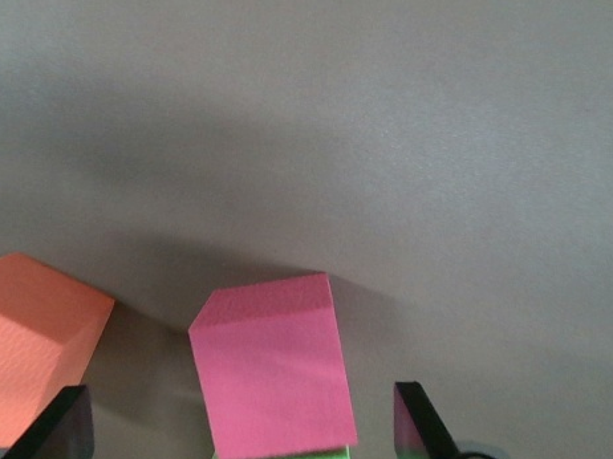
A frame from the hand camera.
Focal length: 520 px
you're the gripper. is the red block @ (272,365) less than 3 cm from your fingertips?
=> Nope.
